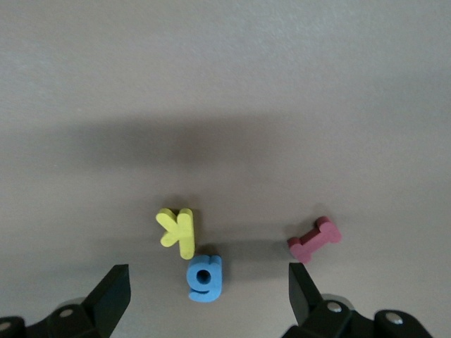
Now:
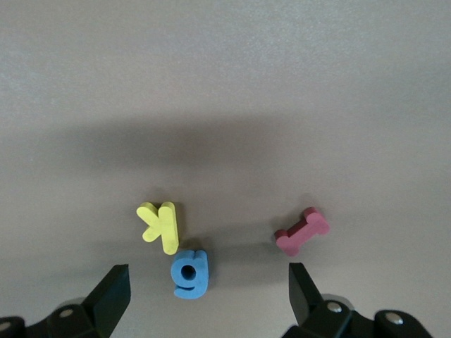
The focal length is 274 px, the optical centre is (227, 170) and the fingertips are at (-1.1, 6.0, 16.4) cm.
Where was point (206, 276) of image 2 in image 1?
[220, 280]
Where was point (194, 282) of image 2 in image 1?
[209, 286]
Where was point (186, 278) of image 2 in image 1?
[201, 282]
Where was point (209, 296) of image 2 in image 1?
[222, 299]
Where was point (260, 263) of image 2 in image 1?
[273, 269]
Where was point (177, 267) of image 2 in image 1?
[193, 272]
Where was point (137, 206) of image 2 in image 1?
[154, 211]
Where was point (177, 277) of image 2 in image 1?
[193, 281]
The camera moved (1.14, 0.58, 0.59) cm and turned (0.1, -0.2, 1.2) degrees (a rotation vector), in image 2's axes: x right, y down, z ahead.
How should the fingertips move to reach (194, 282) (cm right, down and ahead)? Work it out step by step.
In image 1: (209, 286)
Lens distortion: small
With the camera's turn undone = (209, 286) rotated by (-0.1, 0.2, -1.2) degrees = (212, 287)
Parallax in x = 212 - 194 = 18 px
Pixels from centre = 212 - 227 = -15 px
Depth = (focal length * move right - pixels from centre * move ahead) / parallax = (274 * 1.14 - (-15) * 0.59) / 18 = (312.36 - (-8.85)) / 18 = 321.21 / 18 = 17.8 cm
Right of the camera = (x - centre x) * depth / focal length = (194 - 227) * 17.8 / 274 = -2.1 cm
Down from the camera = (y - centre y) * depth / focal length = (282 - 170) * 17.8 / 274 = 7.3 cm
From the fingertips = (right, down, depth) - fingertips = (-2.1, 7.3, 17.8) - (-1.1, 6.0, 16.4) = (-1.0, 1.3, 1.4) cm
Between the fingers? maybe
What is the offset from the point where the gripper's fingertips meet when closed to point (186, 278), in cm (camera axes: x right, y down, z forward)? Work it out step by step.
In image 1: (201, 282)
Lens distortion: small
With the camera's turn undone = (201, 282) rotated by (-0.1, 0.2, -1.2) degrees = (204, 283)
Parallax in x = 204 - 186 = 18 px
Pixels from centre = 204 - 227 = -23 px
Depth = (focal length * move right - pixels from centre * move ahead) / parallax = (274 * 1.14 - (-23) * 0.59) / 18 = (312.36 - (-13.57)) / 18 = 325.93 / 18 = 18.1 cm
Right of the camera = (x - centre x) * depth / focal length = (186 - 227) * 18.1 / 274 = -2.7 cm
Down from the camera = (y - centre y) * depth / focal length = (278 - 170) * 18.1 / 274 = 7.1 cm
From the fingertips = (right, down, depth) - fingertips = (-2.7, 7.1, 18.1) - (-1.1, 6.0, 16.4) = (-1.6, 1.1, 1.7) cm
Between the fingers? no
